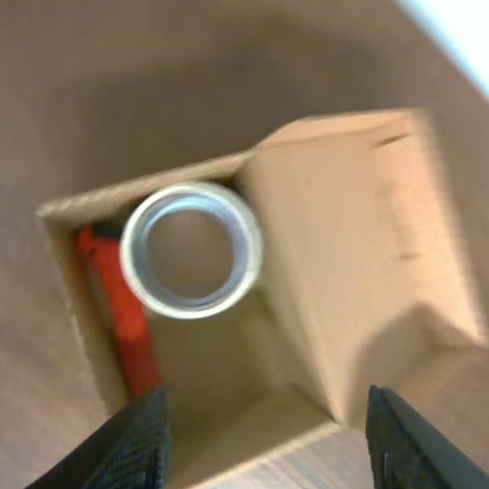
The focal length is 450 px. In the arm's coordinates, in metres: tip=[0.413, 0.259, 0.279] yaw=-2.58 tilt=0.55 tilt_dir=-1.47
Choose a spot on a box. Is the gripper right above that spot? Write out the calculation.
Box: at (358, 317)
Spot straight below the gripper: (188, 316)
Gap right in the picture ~ 0.119 m
Gap up in the picture ~ -0.002 m
Picture right, in the arm's axes = (cos(yaw), sin(yaw)) = (cos(-2.58), sin(-2.58)) = (-0.846, -0.533)
Picture up, in the arm's axes = (-sin(yaw), cos(yaw)) = (0.533, -0.846)
Move = gap right * picture right + gap up * picture up = 0.119 * (-0.846, -0.533) + (-0.002) * (0.533, -0.846) = (-0.102, -0.062) m
Target = tip + move = (0.413, 0.259) + (-0.102, -0.062) = (0.311, 0.197) m
Length of the move = sqrt((-0.102)**2 + (-0.062)**2) = 0.119 m
Lined up (within 0.02 m)? 0.119 >= 0.02, so no
